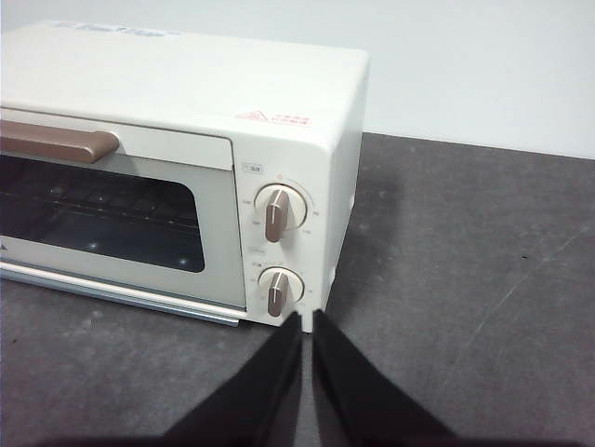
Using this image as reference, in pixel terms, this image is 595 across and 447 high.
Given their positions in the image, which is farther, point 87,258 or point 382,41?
point 382,41

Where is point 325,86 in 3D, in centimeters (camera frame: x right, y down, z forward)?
(1.6, -10.5, 32.4)

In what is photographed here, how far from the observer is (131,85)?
0.311m

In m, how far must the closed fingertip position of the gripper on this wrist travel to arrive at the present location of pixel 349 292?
0.311

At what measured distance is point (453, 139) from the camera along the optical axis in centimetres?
70.8

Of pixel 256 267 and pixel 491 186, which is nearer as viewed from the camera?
pixel 256 267

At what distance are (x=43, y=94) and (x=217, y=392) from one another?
298 mm

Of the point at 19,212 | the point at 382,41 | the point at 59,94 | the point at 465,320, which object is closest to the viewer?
the point at 59,94

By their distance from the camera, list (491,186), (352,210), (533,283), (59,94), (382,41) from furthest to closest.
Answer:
(382,41)
(491,186)
(352,210)
(533,283)
(59,94)

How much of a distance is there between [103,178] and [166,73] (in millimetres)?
98

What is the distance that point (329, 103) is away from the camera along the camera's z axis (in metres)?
0.296

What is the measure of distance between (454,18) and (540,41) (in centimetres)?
12.6

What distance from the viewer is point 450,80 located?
2.151ft

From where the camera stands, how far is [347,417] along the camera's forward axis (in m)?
0.070

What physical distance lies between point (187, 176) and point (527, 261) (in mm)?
387

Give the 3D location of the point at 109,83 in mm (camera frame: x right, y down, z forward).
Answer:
(-145, -103, 313)

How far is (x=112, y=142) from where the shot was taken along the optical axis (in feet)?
0.905

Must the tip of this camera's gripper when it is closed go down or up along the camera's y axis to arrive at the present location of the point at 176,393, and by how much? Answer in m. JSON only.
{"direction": "down", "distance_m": 0.107}

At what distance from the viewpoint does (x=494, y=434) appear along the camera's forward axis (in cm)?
31.6

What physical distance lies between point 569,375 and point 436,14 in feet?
1.638

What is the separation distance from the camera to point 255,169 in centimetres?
26.9

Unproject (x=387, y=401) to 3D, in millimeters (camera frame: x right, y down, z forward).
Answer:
(14, 32, 74)

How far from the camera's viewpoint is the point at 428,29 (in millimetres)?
622

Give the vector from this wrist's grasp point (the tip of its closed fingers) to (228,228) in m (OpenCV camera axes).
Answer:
(-0.057, -0.025, 0.185)

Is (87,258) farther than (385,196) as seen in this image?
No

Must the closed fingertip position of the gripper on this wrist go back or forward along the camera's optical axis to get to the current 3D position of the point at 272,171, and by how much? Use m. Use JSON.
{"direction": "forward", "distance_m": 0.144}

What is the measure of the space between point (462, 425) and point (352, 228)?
25.1 centimetres
